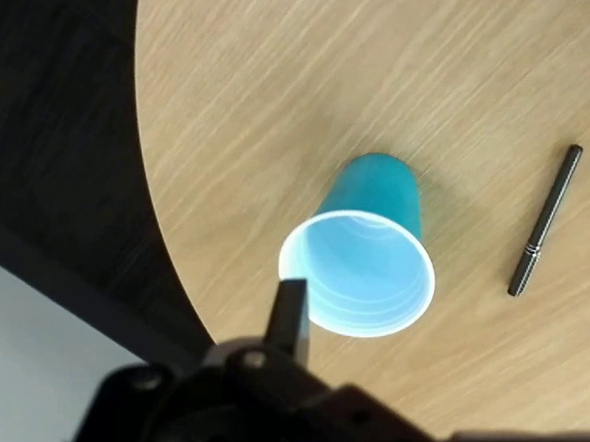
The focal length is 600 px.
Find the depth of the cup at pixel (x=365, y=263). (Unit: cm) Around 42.8 cm.
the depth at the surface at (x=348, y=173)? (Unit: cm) Around 42.9 cm.
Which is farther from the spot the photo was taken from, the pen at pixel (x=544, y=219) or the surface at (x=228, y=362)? The pen at pixel (x=544, y=219).
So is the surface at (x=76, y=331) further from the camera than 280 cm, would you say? No.
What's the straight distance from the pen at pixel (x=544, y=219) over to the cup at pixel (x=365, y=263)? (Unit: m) Around 0.139 m.
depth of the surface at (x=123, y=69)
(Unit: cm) Around 129.5 cm.
